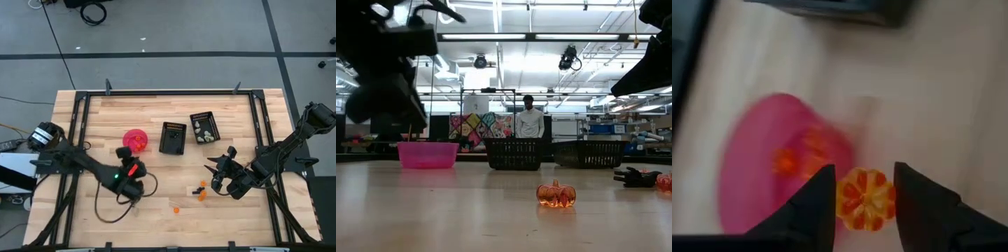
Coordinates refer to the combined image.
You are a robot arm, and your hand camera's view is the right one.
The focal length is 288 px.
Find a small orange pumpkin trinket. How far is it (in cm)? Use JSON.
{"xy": [864, 200], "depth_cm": 9.9}
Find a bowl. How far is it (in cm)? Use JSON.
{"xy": [772, 177], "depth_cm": 24.6}
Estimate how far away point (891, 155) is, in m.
0.194
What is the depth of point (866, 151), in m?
0.207
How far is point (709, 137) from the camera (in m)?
0.348
